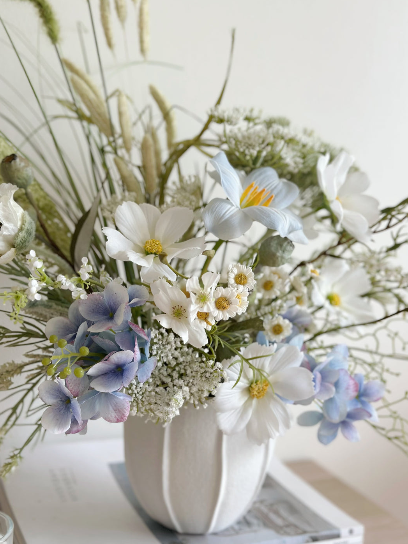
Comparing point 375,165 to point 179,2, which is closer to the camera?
point 179,2

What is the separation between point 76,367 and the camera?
0.44 m

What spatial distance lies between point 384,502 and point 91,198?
2.92 feet

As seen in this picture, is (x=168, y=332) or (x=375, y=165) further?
(x=375, y=165)

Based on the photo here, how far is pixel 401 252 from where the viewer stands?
1.04 metres

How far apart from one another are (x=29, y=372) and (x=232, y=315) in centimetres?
32

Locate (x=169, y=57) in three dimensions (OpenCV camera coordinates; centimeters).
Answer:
(-6, -35, 83)

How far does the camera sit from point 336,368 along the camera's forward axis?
1.86 feet

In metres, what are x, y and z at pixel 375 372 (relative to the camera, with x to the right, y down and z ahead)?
(0.35, 0.21, 1.04)

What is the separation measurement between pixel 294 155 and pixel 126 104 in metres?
0.22

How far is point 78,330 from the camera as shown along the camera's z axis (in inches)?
17.5

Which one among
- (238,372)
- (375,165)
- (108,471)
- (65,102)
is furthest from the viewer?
(375,165)

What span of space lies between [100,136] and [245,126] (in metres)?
0.28

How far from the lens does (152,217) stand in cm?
49

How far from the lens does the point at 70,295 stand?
0.54 meters

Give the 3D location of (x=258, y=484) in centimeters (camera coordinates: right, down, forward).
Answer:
(7, 27, 64)

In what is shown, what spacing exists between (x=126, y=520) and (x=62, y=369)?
335 mm

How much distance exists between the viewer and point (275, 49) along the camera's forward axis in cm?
89

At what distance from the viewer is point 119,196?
564 millimetres

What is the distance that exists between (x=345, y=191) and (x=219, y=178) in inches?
7.6

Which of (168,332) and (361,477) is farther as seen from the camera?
(361,477)

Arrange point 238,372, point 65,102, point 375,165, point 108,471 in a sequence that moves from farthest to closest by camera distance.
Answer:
point 375,165 > point 108,471 > point 65,102 > point 238,372

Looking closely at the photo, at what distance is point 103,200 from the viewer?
856 mm
